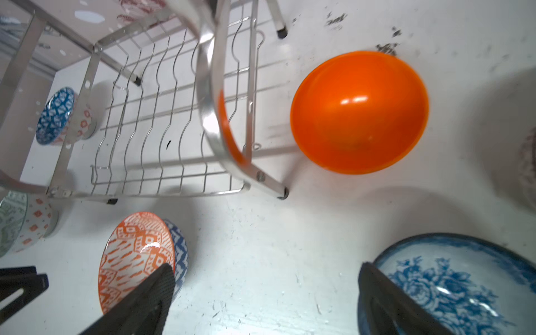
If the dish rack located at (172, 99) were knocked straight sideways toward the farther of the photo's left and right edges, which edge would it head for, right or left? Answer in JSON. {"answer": "right"}
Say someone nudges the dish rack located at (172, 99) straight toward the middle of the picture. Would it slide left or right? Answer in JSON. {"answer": "right"}
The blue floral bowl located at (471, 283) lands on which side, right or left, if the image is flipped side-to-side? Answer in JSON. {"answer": "left"}
